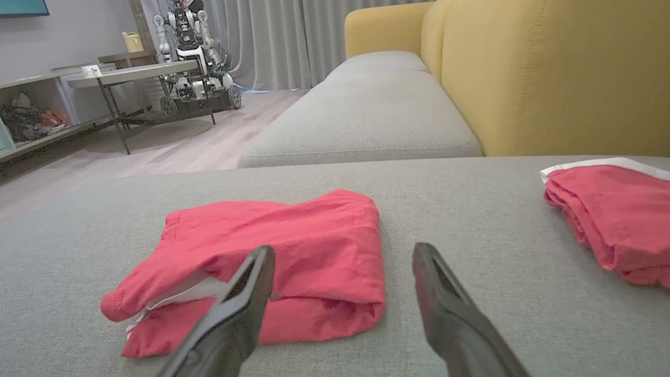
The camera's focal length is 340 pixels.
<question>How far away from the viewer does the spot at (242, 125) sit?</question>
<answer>roughly 250.8 centimeters</answer>
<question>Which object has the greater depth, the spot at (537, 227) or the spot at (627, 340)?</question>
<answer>the spot at (537, 227)</answer>
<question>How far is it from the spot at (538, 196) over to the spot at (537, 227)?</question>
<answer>roughly 6.7 centimeters</answer>
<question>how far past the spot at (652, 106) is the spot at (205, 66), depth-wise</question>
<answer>roughly 224.8 centimeters</answer>
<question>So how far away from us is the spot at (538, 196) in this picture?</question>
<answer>roughly 37.9 centimeters</answer>
